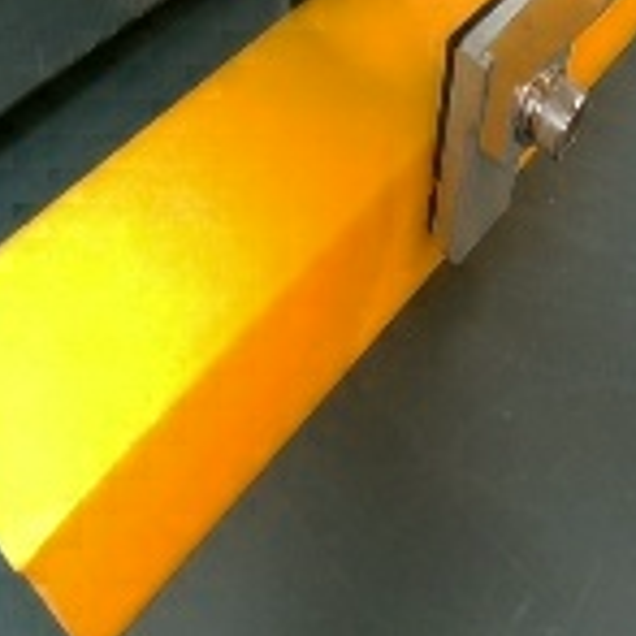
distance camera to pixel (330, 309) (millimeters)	119
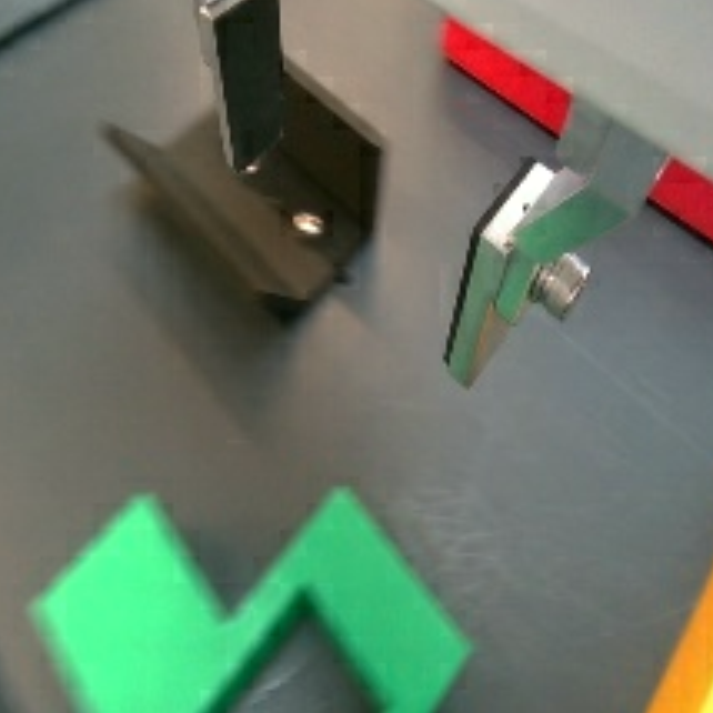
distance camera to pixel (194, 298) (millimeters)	263
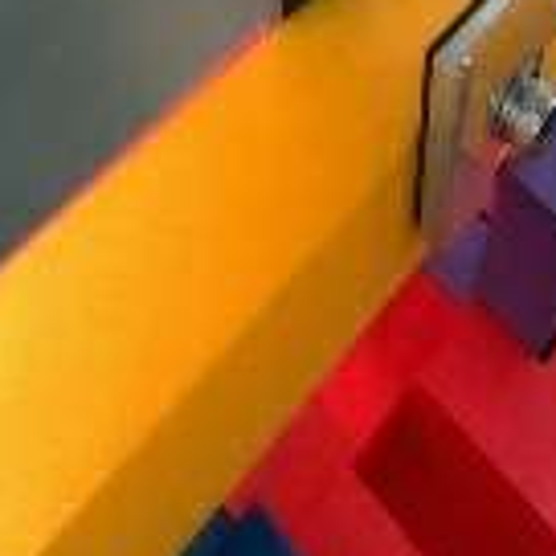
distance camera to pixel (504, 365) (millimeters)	217
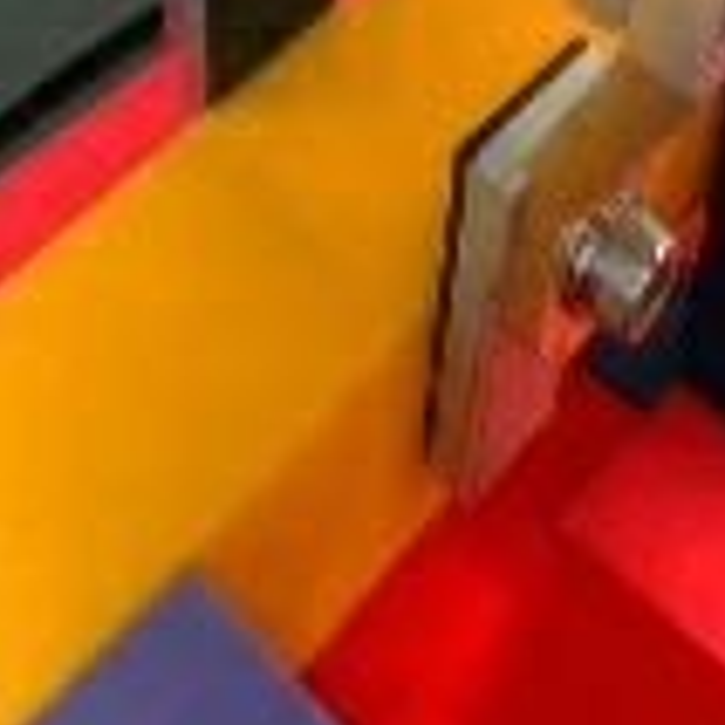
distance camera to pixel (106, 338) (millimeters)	117
